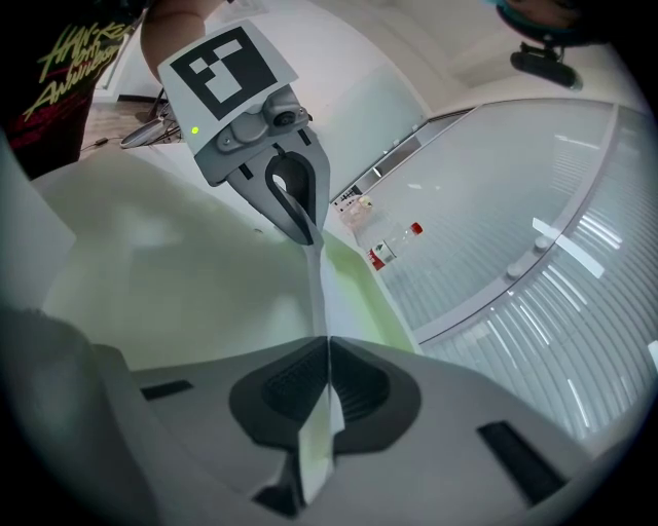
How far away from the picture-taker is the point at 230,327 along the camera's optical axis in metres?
0.121

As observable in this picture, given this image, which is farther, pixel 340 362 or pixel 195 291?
pixel 195 291

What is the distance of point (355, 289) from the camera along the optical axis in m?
0.330

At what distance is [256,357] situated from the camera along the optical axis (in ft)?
0.219

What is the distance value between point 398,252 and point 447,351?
0.269m

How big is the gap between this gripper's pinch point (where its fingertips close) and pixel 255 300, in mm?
90

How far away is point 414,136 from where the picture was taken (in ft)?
4.509

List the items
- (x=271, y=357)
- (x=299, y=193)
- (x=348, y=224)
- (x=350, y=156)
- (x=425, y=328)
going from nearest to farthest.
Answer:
(x=271, y=357) → (x=299, y=193) → (x=425, y=328) → (x=348, y=224) → (x=350, y=156)

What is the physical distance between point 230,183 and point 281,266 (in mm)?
132

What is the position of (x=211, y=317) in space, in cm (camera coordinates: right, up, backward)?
(-10.3, -4.8, -11.1)

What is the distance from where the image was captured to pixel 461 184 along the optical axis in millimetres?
468

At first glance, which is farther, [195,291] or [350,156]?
[350,156]

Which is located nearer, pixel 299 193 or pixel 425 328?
pixel 299 193

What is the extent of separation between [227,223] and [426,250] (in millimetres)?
527

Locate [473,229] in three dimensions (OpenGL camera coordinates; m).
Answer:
(0.418, 0.095, -0.352)

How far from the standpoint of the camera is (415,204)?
0.623m

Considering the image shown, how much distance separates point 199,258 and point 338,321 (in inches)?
7.82

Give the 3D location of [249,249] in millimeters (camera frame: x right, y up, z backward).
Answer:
(-105, 17, -189)

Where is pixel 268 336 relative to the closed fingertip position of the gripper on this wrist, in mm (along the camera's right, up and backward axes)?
(-55, -22, -36)

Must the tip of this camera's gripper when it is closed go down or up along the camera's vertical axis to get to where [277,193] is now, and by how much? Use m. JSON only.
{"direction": "up", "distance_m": 0.114}

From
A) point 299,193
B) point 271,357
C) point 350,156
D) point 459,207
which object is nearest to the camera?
point 271,357

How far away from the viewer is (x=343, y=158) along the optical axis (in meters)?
1.566

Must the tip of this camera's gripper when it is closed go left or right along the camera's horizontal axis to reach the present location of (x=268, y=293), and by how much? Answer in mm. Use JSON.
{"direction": "left", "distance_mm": 65}

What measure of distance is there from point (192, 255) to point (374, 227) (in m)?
0.753

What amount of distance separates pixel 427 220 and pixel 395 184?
0.472 m

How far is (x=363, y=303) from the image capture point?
0.320 metres

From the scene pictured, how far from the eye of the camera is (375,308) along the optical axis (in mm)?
309
